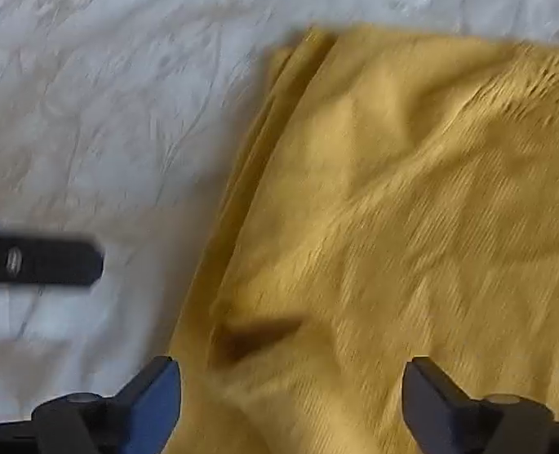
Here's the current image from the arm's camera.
Guess how far the yellow knit garment at (465, 282) is from the lens. Answer in cm. Format: JSON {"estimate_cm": 20}
How far is the point at (207, 362) from the point at (8, 175), in cm? Format: JSON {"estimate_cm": 19}
Find the distance between the point at (403, 6) and the camera. Answer in cm. Format: JSON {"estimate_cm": 29}
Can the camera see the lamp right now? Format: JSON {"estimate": false}
